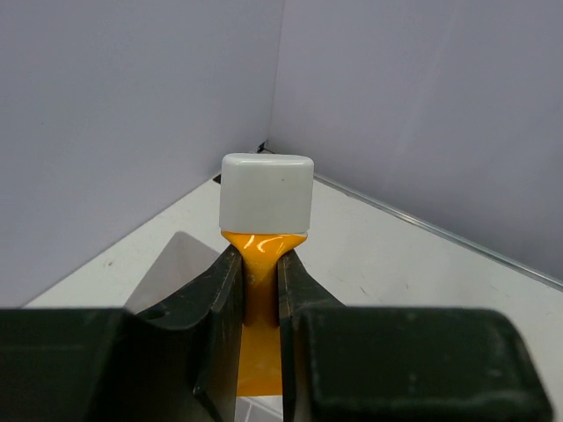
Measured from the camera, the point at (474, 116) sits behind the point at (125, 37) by 0.14 meters.
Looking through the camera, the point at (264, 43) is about 0.54 meters away.
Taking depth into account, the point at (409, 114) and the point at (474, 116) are 0.09 meters apart.
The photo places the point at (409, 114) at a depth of 0.52 meters.
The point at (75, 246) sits 0.40 meters from the camera.
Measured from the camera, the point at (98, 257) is 0.42 meters away.
